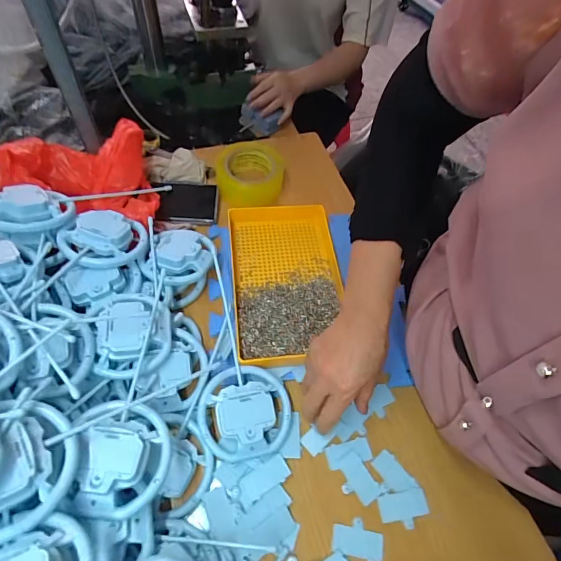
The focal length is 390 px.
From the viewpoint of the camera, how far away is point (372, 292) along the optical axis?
40.1 centimetres

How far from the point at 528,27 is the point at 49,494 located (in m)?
0.431

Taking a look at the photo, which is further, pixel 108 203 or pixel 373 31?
pixel 373 31

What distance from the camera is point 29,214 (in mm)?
475

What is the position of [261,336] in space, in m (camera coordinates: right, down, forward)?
(-0.024, 0.071, 0.494)

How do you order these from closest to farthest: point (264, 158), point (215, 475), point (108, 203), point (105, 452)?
point (105, 452) < point (215, 475) < point (108, 203) < point (264, 158)

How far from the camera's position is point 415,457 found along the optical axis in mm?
459

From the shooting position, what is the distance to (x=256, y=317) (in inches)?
20.01

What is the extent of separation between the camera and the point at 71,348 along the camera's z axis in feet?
1.274

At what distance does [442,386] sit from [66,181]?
1.978 feet

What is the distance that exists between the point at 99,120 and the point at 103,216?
18.44 inches

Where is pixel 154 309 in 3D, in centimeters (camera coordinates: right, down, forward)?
(-15.1, 3.5, 46.7)

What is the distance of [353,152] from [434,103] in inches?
41.53

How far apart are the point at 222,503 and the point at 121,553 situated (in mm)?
107

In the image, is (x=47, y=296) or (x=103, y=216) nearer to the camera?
(x=47, y=296)

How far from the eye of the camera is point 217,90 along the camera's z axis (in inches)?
32.31

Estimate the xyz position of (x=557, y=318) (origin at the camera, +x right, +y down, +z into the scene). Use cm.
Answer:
(15.2, 2.1, 21.3)

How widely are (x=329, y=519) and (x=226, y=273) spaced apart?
32.1cm

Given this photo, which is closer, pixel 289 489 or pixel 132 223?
pixel 289 489

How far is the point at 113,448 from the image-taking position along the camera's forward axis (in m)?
0.350

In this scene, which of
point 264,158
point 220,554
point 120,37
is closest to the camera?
point 220,554

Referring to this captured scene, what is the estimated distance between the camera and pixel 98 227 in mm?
490

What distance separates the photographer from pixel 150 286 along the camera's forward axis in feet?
1.683
